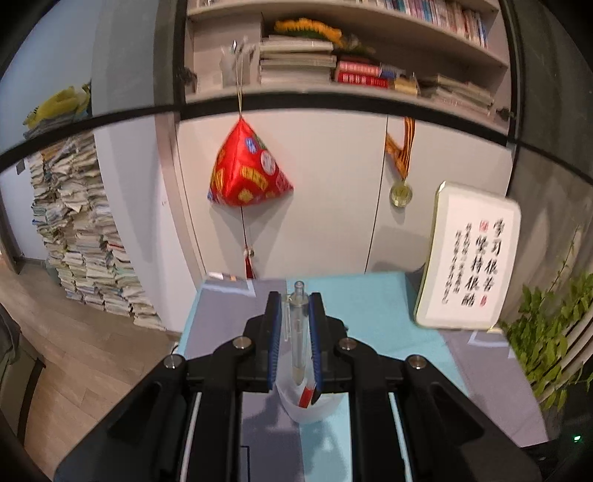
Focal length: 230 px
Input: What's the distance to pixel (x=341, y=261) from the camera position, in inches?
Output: 27.1 inches, roughly.
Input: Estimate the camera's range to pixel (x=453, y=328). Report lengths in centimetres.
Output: Depth: 31.3 centimetres.
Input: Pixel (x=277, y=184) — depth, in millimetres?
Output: The depth is 488 millimetres.
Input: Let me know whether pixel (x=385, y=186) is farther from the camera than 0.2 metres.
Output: Yep.
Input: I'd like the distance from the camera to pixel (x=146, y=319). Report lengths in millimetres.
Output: Somewhere near 870 millimetres.
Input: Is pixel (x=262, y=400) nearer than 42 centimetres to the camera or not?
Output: Yep.
